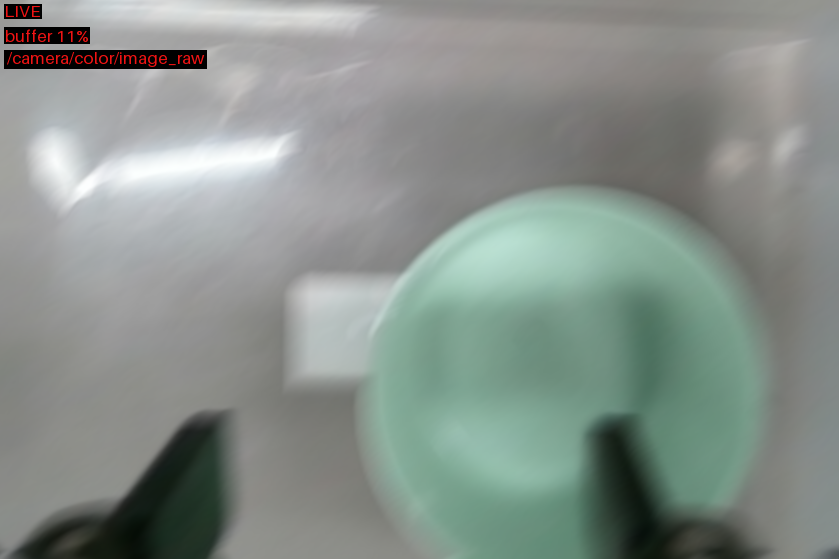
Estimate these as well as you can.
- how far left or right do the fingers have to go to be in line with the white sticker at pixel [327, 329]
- Left by 3.5 centimetres
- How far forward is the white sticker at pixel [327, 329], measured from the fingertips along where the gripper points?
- 12.4 centimetres
